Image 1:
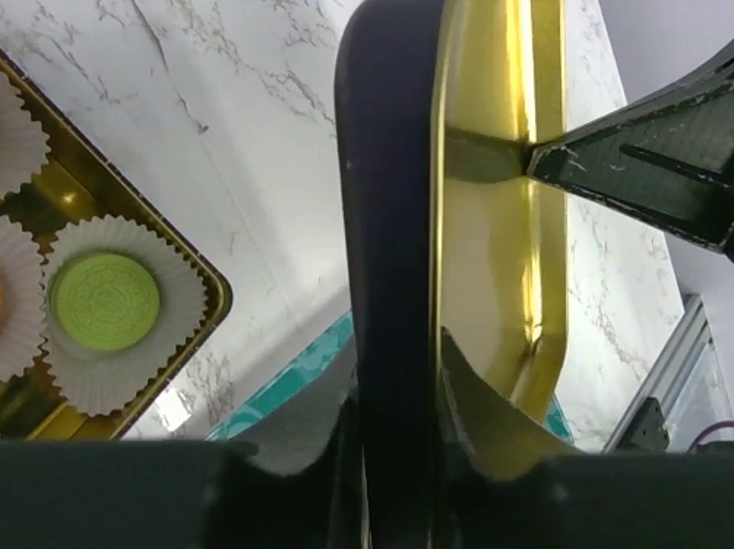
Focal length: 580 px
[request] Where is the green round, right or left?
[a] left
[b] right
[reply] a
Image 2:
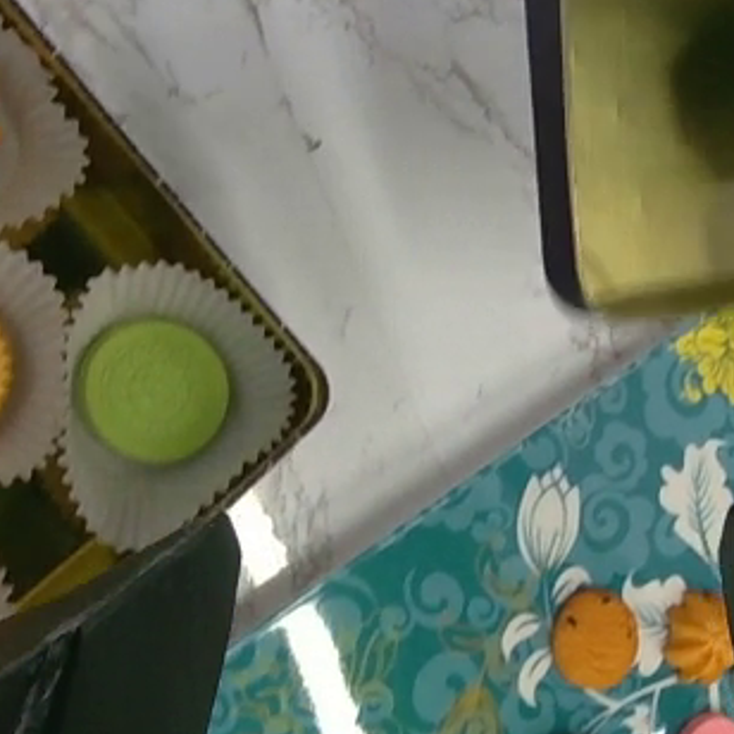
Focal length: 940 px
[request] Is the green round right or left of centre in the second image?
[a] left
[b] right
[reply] a
